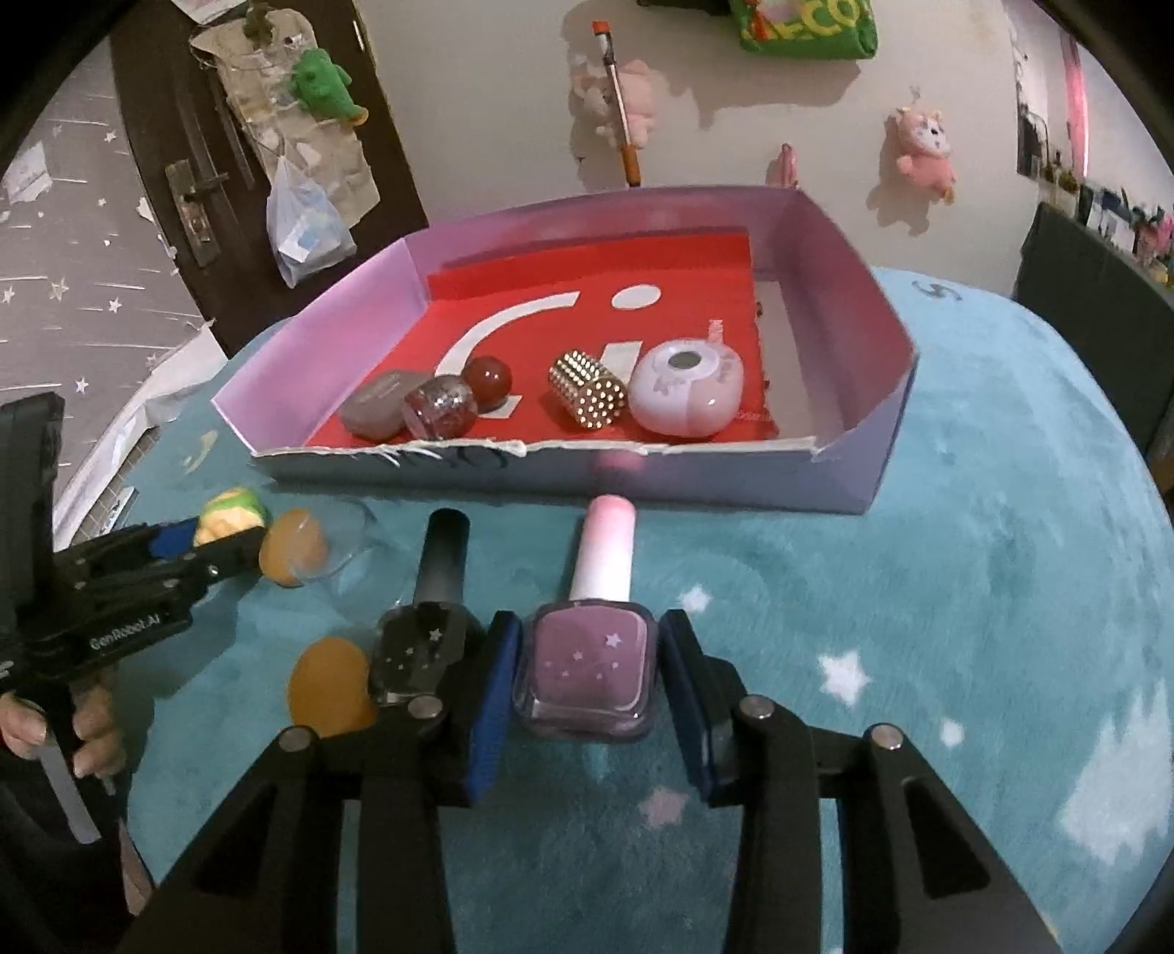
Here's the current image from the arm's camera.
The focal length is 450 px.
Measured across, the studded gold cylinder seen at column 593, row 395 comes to 24 mm.
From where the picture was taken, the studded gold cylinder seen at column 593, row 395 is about 183 mm away.
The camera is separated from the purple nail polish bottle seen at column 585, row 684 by 103 mm.
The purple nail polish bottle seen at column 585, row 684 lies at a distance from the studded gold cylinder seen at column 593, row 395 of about 120 mm.
